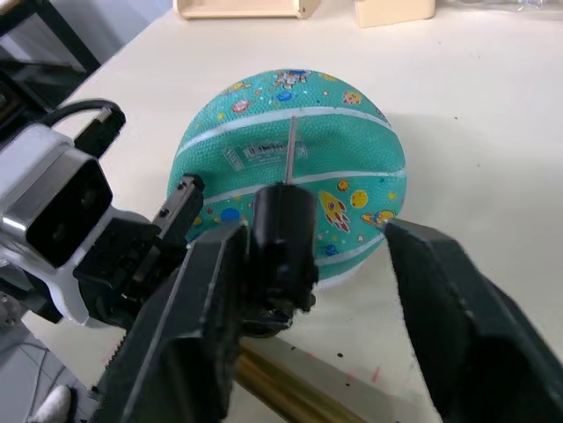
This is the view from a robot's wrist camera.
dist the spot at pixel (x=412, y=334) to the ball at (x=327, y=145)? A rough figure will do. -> 147 millimetres
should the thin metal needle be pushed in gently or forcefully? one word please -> gently
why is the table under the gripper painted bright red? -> it isn't red, it's whitish
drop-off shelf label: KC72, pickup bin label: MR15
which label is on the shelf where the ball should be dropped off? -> shelf label KC72
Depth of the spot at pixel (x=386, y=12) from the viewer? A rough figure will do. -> 460 millimetres
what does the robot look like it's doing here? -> it seems to be inflating a ball using a pump with a needle.
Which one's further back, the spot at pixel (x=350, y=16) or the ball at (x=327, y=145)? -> the spot at pixel (x=350, y=16)
